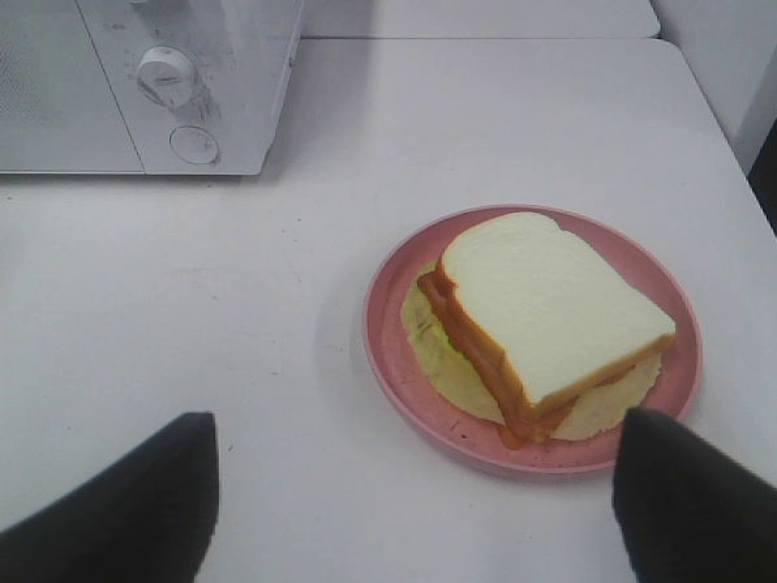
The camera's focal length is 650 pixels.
Which side of the fingers is the sandwich on, and how far over?
[A] 83 mm left [B] 83 mm right
=> B
distance gripper fingertips→the microwave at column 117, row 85?
[A] 222 mm [B] 858 mm [C] 436 mm
=> C
Tell me whether the pink plate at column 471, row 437 sits left of the fingers.
[A] Yes [B] No
=> B
